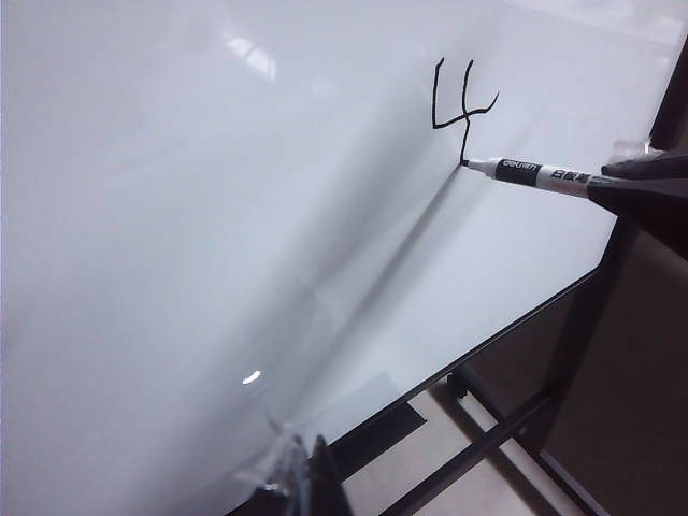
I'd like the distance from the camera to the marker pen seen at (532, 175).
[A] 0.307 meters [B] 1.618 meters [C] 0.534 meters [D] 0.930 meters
A
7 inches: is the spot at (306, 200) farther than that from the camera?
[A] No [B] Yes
B
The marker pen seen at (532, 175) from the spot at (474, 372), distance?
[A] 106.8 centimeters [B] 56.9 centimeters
A
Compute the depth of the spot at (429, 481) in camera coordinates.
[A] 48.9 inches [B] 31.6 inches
B
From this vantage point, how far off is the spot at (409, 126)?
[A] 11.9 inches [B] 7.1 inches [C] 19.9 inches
A
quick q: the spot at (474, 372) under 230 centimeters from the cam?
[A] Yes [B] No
A
